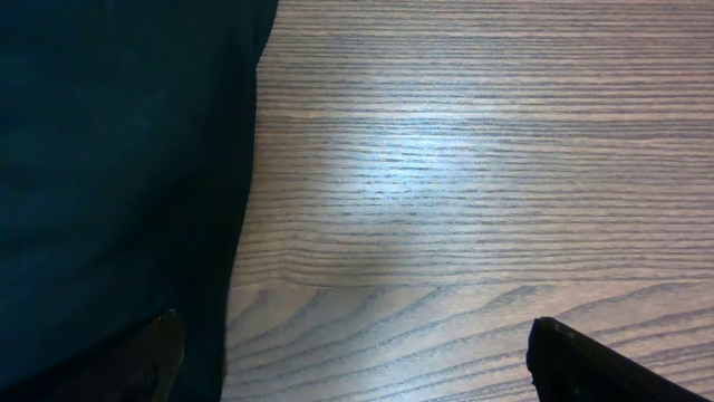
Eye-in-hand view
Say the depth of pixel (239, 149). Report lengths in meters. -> 0.182 m
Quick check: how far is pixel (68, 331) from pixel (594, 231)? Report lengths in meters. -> 0.283 m
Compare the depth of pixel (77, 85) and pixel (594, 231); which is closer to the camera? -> Pixel (77, 85)
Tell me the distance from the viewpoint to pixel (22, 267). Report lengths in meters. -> 0.170 m
